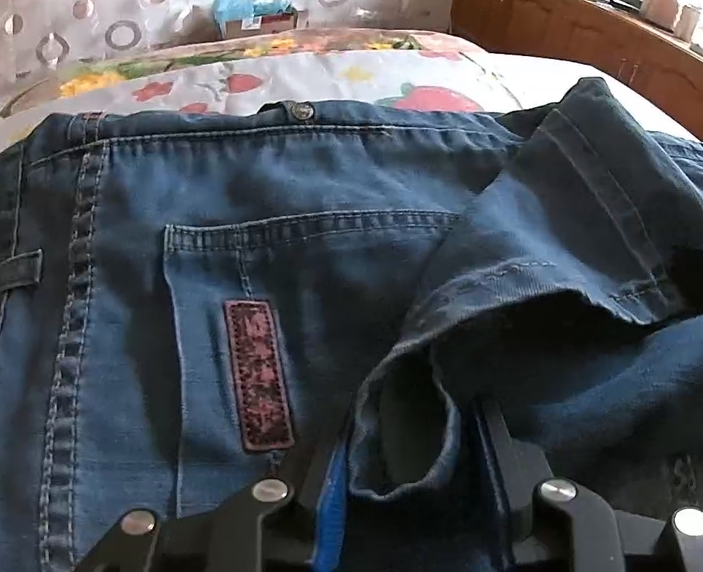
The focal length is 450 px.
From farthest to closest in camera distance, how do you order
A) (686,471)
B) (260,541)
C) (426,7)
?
(426,7), (686,471), (260,541)

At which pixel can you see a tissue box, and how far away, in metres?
(257, 12), 1.566 metres

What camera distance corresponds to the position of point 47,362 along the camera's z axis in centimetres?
11.6

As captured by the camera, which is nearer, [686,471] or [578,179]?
[686,471]

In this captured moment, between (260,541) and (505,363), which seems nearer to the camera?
(260,541)

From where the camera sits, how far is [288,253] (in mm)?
151

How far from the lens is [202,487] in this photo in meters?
0.099

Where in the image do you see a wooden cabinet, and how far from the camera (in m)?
(642, 46), 1.069 m

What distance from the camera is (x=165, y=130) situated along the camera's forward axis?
0.168 m

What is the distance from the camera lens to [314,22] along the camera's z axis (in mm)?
1772

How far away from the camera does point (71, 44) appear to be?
1.415 metres

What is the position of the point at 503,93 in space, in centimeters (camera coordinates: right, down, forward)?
(12.2, -16.1, 33.1)

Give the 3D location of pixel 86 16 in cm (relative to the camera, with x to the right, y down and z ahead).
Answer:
(-115.0, -109.1, 135.9)

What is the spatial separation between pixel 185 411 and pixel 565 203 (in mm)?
160

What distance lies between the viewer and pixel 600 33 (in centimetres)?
121.0

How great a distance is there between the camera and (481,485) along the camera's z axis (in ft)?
0.281

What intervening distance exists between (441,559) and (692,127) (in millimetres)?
1466

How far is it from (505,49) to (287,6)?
97.3cm
